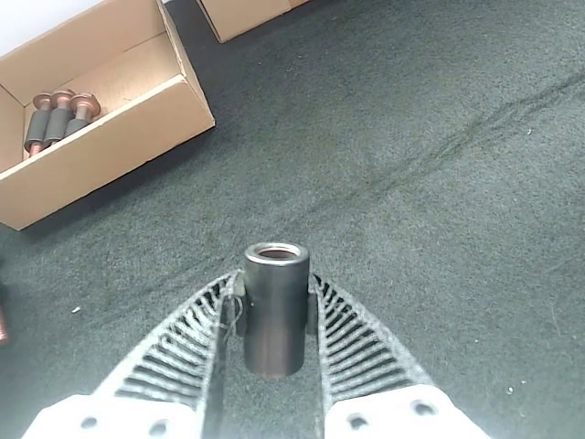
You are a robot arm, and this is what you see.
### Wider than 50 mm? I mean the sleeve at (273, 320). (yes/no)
No.

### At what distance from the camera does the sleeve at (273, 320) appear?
4.7 in.

